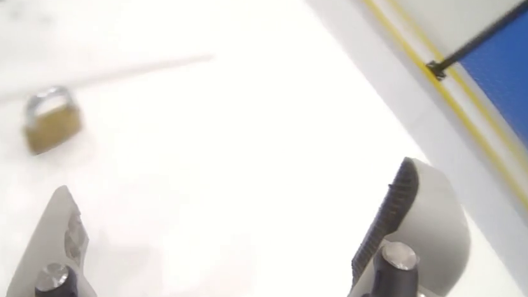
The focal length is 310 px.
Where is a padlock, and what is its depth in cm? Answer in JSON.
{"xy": [51, 121], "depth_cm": 22.0}
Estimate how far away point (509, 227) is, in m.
1.51
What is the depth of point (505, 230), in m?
1.49
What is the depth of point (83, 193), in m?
0.24
